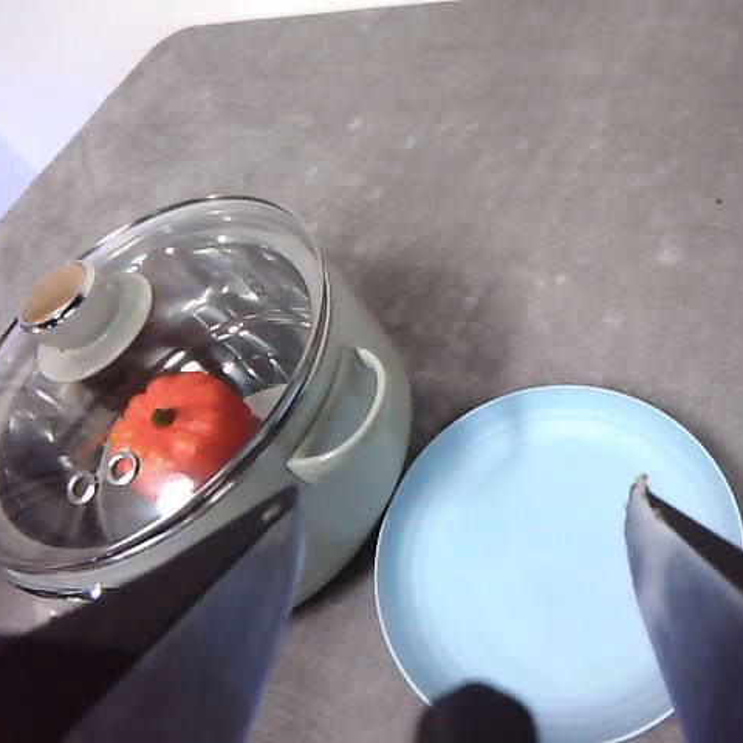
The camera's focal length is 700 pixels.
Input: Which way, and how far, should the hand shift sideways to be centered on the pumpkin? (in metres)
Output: Left: 0.160 metres.
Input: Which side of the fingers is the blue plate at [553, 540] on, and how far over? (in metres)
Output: Right: 0.050 metres.
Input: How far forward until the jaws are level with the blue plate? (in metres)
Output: 0.219 metres.
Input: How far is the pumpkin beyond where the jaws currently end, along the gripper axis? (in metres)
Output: 0.244 metres.
